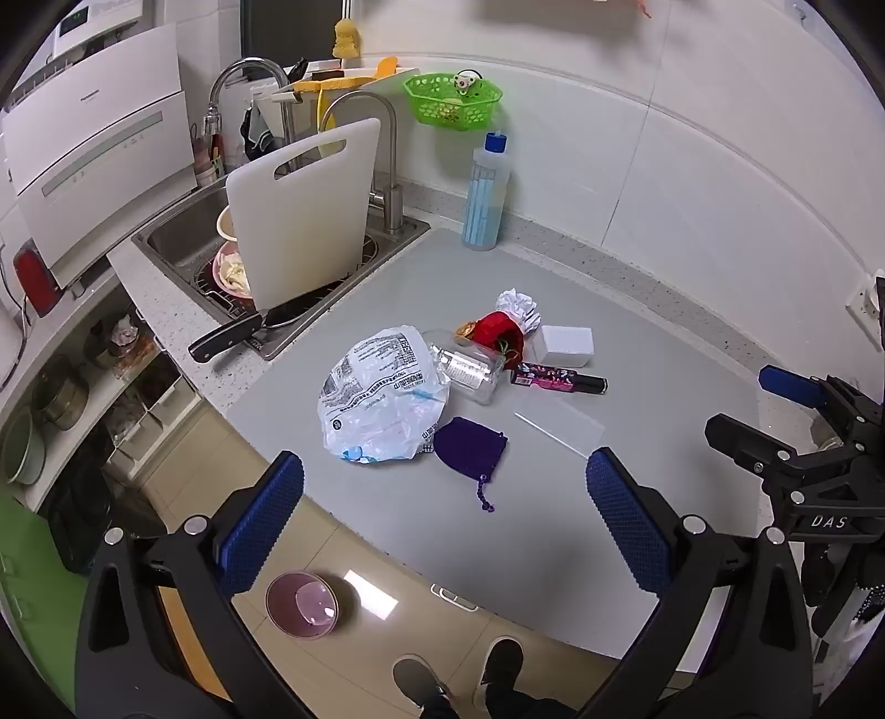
Measuring in pixels up from the bottom edge of the photo, is the black-handled knife near (224, 338) at a greater height than the blue-capped bottle near (487, 194)? Answer: no
If the image were flipped horizontally, which would be further left, the blue-capped bottle near (487, 194) or the black-handled knife near (224, 338)? Answer: the blue-capped bottle
Between the purple drawstring pouch near (470, 448) and the black-handled knife near (224, 338), which would min() with key set to pixel x return, the black-handled knife near (224, 338) or the purple drawstring pouch near (470, 448)? Answer: the black-handled knife
